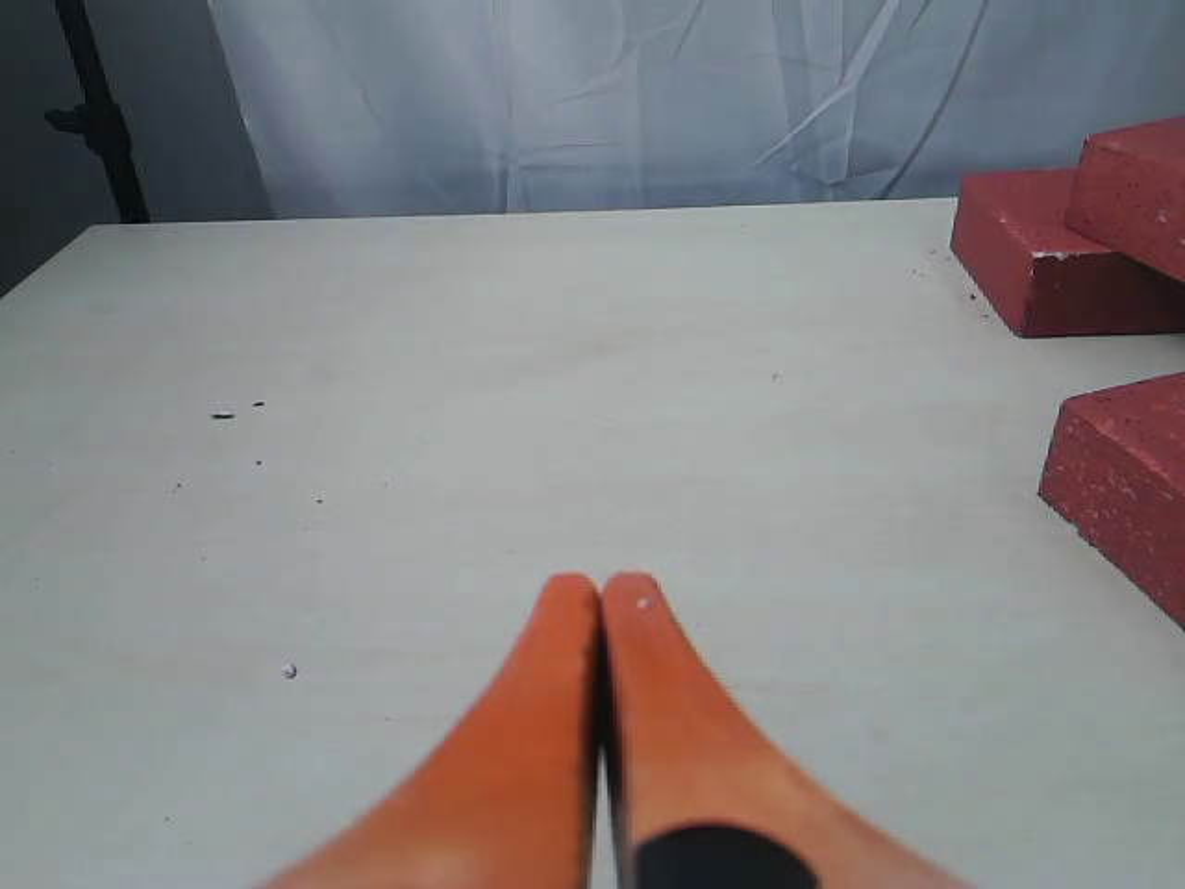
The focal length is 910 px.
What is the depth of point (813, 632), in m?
0.331
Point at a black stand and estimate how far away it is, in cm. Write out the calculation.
Location: (102, 112)
Edges: (54, 127), (117, 105)
Span in the image = sqrt((117 - 54)**2 + (127 - 105)**2) = 67 px
Physical span ~ 5.0 cm
Distance from the camera = focal length * physical span / span in the image = 910 * 5.0 / 67 = 67.9 cm
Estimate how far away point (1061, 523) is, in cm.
37.2
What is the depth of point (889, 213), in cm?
64.0
